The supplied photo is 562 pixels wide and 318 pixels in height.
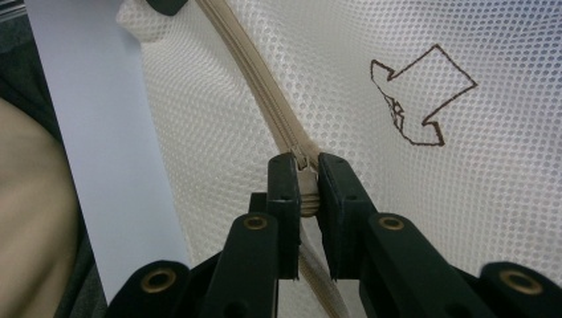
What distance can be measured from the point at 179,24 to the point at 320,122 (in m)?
0.123

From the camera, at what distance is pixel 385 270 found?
59mm

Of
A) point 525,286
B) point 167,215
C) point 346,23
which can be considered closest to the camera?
point 525,286

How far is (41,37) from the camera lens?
19.5 centimetres

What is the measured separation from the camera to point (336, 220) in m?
0.076

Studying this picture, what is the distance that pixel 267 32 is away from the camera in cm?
13.5

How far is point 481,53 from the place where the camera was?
17.3 centimetres

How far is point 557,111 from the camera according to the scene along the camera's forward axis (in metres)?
0.157

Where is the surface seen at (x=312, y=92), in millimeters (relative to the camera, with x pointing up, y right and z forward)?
(26, 12, 111)

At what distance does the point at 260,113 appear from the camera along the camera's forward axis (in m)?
0.113

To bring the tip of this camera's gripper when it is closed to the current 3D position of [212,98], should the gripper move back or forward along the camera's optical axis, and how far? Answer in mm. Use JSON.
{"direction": "forward", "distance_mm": 25}

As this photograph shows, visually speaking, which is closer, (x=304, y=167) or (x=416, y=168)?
(x=304, y=167)

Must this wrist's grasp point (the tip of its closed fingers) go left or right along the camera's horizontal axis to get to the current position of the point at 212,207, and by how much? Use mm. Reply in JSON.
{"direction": "left", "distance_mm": 38}

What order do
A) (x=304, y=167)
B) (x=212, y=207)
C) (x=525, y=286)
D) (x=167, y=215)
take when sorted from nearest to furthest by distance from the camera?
(x=525, y=286), (x=304, y=167), (x=212, y=207), (x=167, y=215)

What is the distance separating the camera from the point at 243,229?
2.63 inches

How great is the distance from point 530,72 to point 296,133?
157 mm

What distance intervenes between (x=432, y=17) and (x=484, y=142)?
8.4 centimetres

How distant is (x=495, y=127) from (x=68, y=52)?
0.271 metres

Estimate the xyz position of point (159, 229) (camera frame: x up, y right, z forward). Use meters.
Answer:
(-0.039, -0.067, 0.159)

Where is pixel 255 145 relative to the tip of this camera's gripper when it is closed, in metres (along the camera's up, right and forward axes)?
(0.012, -0.019, 0.000)

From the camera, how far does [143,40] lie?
7.26 inches

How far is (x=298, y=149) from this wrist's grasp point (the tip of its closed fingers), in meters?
0.015

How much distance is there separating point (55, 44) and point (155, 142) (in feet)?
0.341

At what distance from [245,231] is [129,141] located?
5.51 inches

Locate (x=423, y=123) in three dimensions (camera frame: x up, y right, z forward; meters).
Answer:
(0.020, 0.084, 0.168)

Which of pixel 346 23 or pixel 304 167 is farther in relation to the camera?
pixel 346 23

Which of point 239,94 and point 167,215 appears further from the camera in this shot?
point 167,215
